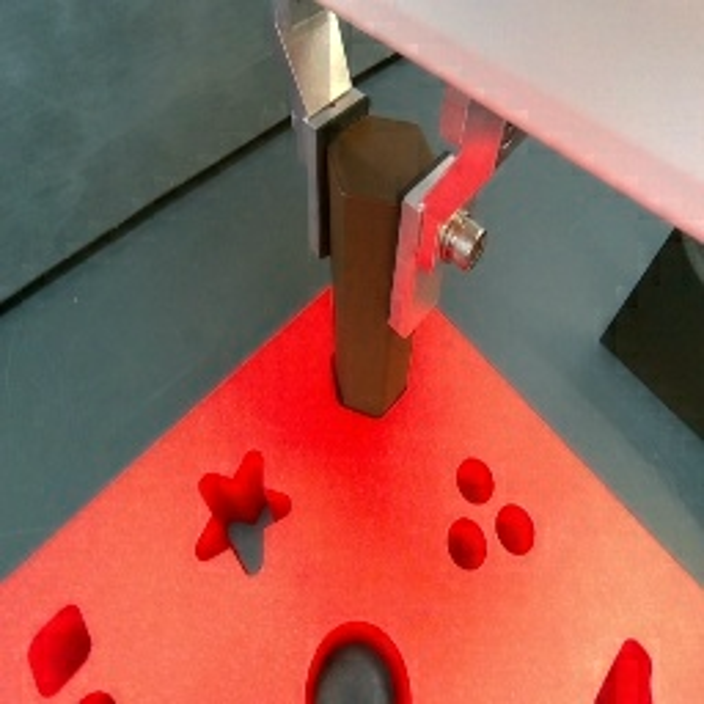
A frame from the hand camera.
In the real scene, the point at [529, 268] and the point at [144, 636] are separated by 263 mm, point to point.
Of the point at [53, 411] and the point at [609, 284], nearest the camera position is the point at [53, 411].
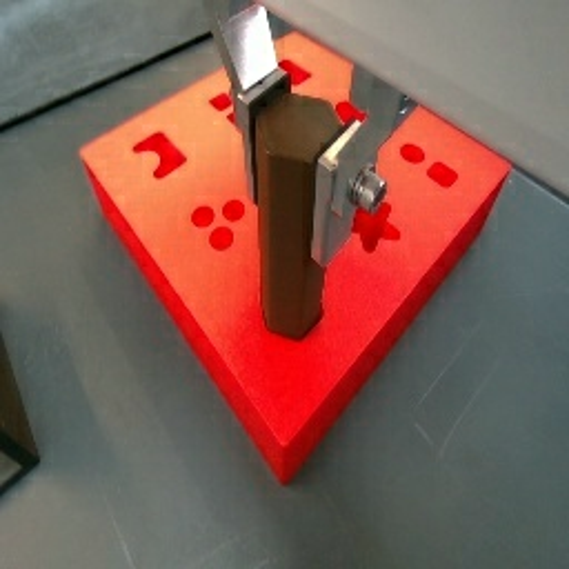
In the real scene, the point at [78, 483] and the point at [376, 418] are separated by 173 mm, point to point.
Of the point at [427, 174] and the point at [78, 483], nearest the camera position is the point at [78, 483].
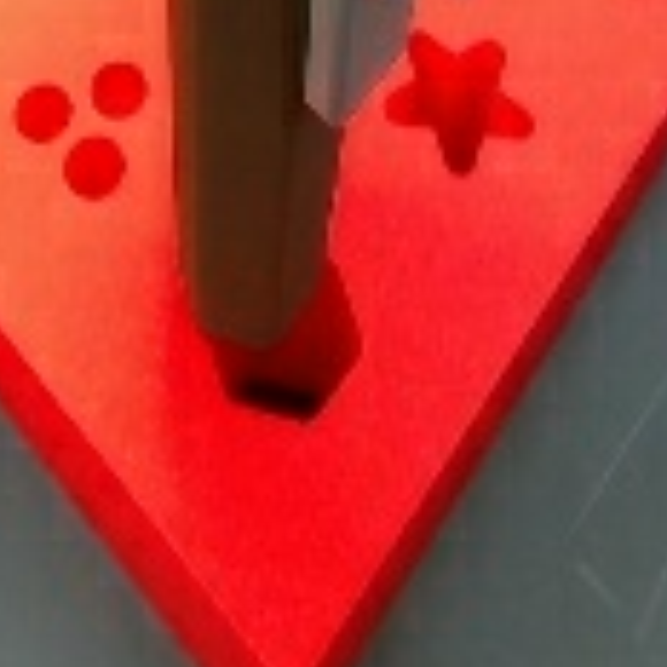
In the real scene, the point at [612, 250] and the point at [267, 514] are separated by 142 mm, point to point.
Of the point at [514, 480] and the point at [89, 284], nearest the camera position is the point at [89, 284].
